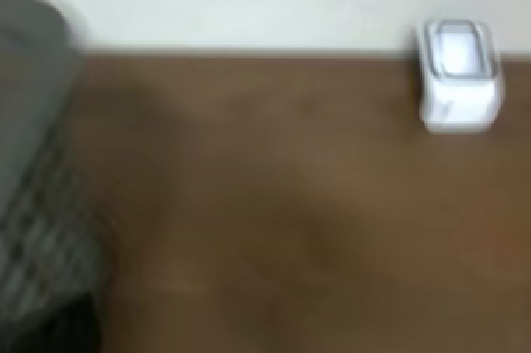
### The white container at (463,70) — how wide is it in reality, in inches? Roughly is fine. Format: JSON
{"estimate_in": 4}

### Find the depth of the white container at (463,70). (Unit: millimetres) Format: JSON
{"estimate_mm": 628}

